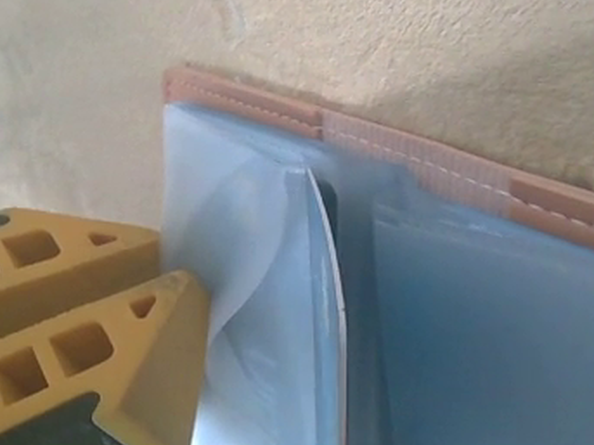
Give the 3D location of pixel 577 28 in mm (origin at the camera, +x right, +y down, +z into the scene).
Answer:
(34, -23, 81)

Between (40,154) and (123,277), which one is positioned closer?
(123,277)

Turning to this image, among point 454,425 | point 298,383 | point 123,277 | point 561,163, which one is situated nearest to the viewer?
point 561,163

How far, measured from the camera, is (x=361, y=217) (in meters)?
0.116

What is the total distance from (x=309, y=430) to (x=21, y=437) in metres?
0.053

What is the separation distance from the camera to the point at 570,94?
0.084m

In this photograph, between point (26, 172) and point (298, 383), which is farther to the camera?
point (26, 172)

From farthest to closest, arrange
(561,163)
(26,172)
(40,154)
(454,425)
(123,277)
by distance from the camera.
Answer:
(26,172) > (40,154) > (123,277) > (454,425) > (561,163)

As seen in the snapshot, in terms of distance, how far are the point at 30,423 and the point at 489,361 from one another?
0.077 metres

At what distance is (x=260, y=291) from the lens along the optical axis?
0.141 meters

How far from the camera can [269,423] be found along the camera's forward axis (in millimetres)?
150

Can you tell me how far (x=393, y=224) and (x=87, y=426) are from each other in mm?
63

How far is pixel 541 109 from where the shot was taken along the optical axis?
0.088 m

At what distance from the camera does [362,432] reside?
12.2cm

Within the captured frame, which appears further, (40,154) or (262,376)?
(40,154)

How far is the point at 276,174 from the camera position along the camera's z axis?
128 mm

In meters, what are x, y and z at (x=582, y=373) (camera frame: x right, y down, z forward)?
(0.037, 0.020, 0.086)

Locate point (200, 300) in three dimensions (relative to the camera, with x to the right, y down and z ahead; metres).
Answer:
(-0.021, 0.017, 0.149)

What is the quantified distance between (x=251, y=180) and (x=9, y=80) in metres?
0.184

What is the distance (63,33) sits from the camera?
21.8cm

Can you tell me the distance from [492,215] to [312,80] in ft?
0.148

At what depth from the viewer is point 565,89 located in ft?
0.276
